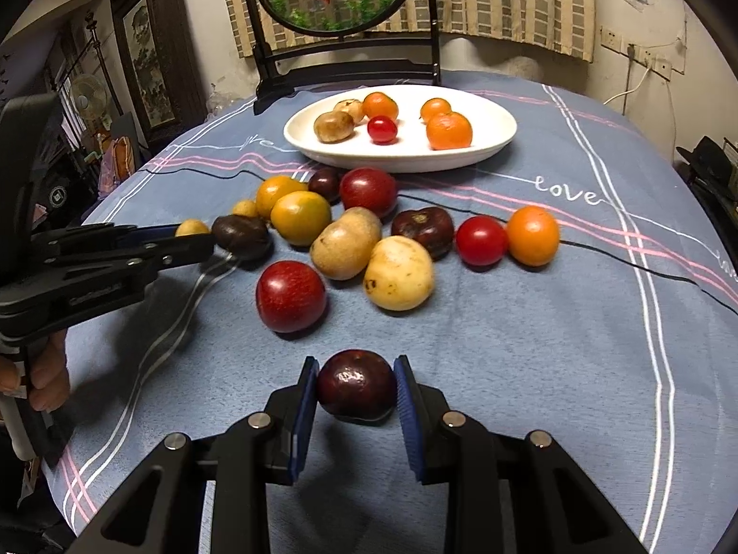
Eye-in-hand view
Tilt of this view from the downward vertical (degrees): 41
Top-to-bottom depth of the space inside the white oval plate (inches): 1
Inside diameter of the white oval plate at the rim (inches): 10
